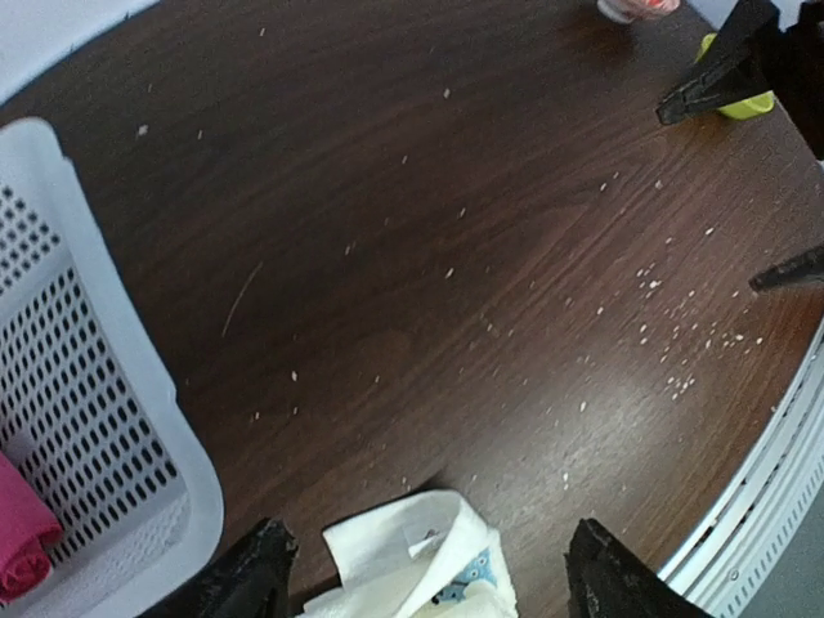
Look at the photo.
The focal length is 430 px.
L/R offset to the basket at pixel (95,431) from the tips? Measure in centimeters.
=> Estimate: 21.7 cm to the left.
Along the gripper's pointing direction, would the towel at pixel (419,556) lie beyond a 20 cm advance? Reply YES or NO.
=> NO
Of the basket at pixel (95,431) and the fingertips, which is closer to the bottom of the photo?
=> The fingertips are nearer the bottom of the photo than the basket at pixel (95,431).
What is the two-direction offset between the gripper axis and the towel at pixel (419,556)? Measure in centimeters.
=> The gripper should go 0.4 cm to the left and 12.7 cm down.
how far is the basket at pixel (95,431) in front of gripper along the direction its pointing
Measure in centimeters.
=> 10.8 cm in the pointing direction.
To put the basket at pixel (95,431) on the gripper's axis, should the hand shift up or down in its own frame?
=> It's down in the gripper's frame.
